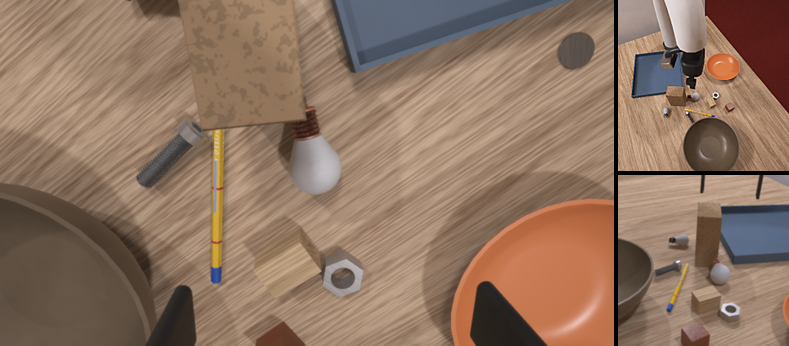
The z-distance from the camera to the box at (x=244, y=62) is 13.5 centimetres.
The z-distance from the camera to the bulb at (x=313, y=157) is 21.6 centimetres.
The z-distance from the camera to the spot at pixel (x=313, y=339) is 28.4 centimetres.
The z-distance from the camera to the bolt at (x=172, y=152) is 22.9 centimetres.
The z-distance from the camera to the spot at pixel (x=354, y=154) is 24.5 centimetres.
The z-distance from the camera to the block at (x=287, y=262) is 23.7 centimetres.
